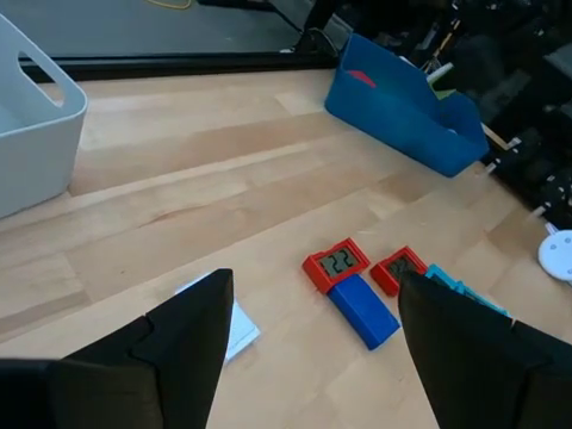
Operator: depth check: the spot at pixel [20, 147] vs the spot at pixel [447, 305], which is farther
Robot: the spot at pixel [20, 147]
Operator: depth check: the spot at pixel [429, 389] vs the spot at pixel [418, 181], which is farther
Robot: the spot at pixel [418, 181]
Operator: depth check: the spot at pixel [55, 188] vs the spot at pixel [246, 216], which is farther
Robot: the spot at pixel [246, 216]
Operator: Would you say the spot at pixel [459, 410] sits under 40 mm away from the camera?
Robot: nope
